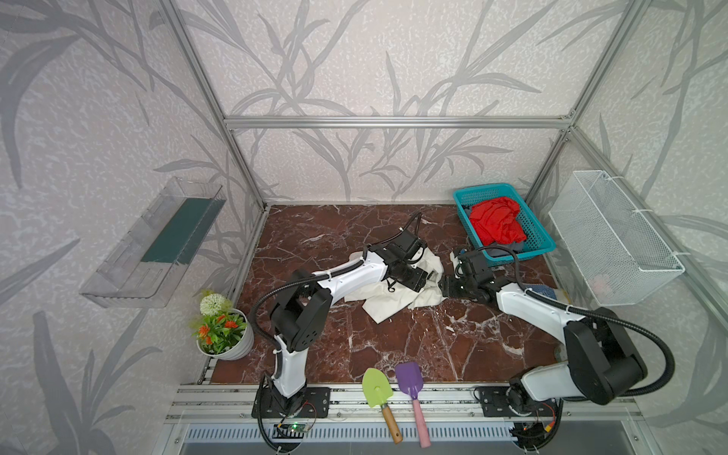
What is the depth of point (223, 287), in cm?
100.5
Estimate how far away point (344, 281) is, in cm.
54.6
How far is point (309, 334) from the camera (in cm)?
50.8
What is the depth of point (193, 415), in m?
0.736
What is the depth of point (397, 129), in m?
1.023
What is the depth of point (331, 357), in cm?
83.0
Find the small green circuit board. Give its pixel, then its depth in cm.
(289, 430), 72.3 cm
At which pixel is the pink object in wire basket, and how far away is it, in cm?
(598, 283), 75.7 cm
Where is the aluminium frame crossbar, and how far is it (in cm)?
(543, 122), 97.4 cm
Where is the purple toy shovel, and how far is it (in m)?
(409, 375), 0.790 m
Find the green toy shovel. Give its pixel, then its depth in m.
(377, 391), 0.763 m
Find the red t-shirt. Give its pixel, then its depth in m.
(494, 222), 1.031 m
